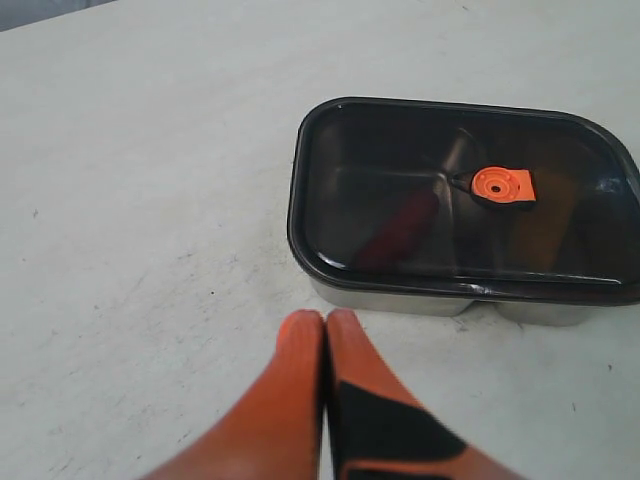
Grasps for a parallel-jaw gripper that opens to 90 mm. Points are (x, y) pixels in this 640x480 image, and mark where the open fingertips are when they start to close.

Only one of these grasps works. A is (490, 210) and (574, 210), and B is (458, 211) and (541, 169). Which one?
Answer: B

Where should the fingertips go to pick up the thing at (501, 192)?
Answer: [[459, 197], [541, 184]]

